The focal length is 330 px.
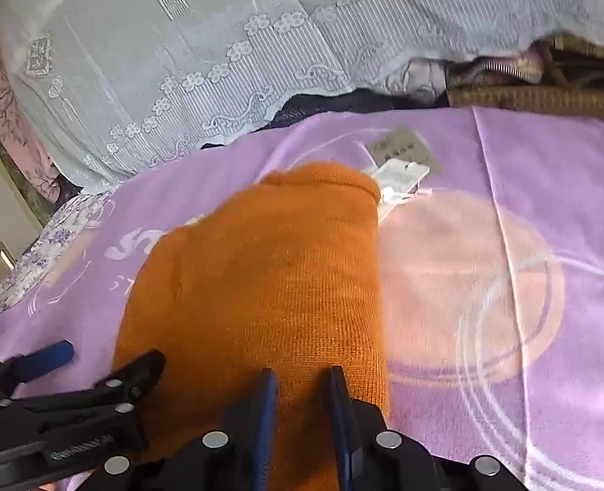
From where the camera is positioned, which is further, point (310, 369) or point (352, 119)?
point (352, 119)

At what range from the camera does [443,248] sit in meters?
0.18

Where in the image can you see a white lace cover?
[249,43]

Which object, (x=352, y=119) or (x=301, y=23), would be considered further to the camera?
(x=301, y=23)

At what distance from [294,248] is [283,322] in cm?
4.4

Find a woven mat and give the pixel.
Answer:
(593, 96)

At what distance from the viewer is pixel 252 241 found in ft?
0.60

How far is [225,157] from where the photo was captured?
46.1cm

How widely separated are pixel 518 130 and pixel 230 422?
11.79 inches

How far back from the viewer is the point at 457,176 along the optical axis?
227mm

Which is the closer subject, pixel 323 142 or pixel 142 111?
pixel 323 142

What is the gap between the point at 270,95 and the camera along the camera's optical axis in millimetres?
550

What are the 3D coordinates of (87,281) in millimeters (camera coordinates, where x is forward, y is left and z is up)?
(342, 269, -34)

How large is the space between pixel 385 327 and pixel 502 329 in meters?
0.06

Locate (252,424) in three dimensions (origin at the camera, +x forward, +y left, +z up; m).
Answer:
(0.078, 0.014, -0.048)

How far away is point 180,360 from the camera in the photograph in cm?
14.2

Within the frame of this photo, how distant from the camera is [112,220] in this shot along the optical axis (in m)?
0.48

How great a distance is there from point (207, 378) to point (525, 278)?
16.8 centimetres

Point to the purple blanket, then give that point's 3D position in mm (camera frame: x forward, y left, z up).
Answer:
(567, 413), at (82, -106, -60)

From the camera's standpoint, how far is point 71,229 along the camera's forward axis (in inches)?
27.46

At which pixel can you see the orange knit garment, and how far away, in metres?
(271, 297), 0.143 metres
